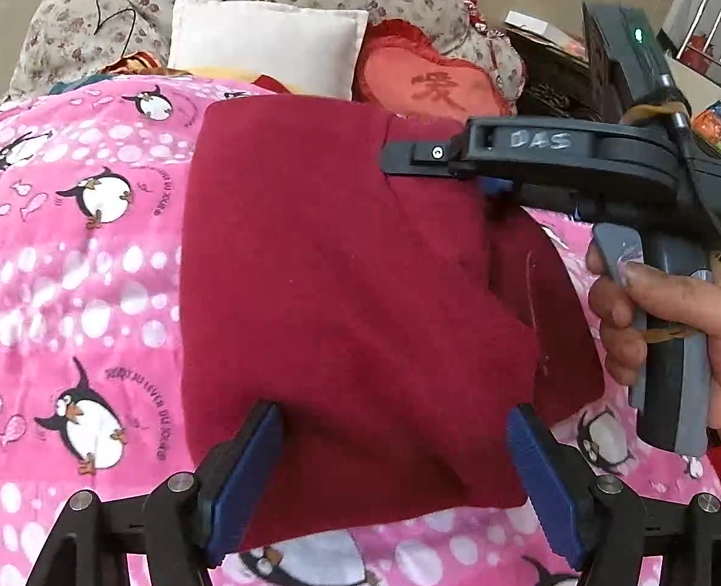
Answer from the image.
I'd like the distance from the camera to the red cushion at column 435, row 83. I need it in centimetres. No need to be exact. about 74 cm
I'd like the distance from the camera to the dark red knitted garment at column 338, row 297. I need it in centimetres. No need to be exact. about 15 cm
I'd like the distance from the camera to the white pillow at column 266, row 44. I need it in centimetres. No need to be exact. about 58 cm
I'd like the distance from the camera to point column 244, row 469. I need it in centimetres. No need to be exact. about 8 cm
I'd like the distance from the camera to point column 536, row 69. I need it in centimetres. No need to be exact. about 102 cm
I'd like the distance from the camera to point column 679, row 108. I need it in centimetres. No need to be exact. about 9 cm
